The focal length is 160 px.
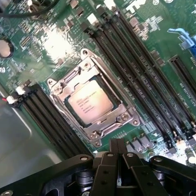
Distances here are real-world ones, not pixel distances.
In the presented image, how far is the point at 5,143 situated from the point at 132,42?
0.573ft

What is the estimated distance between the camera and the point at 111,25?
6.19 inches

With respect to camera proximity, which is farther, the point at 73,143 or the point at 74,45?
the point at 73,143

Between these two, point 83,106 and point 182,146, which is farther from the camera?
point 83,106

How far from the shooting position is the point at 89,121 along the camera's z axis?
188 millimetres

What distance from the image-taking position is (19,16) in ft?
0.53

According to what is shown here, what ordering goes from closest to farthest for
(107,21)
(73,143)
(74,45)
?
(107,21) → (74,45) → (73,143)

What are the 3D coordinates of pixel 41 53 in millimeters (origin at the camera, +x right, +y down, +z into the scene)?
(-67, -52, 191)

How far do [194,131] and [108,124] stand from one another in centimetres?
8.9

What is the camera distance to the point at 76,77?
7.10 inches

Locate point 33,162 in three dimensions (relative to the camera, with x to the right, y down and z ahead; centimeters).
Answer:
(-7.8, 7.9, 19.6)

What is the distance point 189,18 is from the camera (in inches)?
5.59

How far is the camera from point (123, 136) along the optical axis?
19.0 cm

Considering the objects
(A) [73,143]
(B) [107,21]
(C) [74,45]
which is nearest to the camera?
(B) [107,21]

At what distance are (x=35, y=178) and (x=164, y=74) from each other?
142 millimetres

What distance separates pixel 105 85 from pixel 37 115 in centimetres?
10.2

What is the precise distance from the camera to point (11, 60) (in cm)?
20.5

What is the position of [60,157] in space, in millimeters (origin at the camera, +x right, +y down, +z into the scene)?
(-52, 84, 226)

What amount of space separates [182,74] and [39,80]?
16.0 centimetres

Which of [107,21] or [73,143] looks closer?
[107,21]

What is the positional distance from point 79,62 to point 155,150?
134 mm

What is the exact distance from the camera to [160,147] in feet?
0.59

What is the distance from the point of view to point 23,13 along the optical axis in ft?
0.60
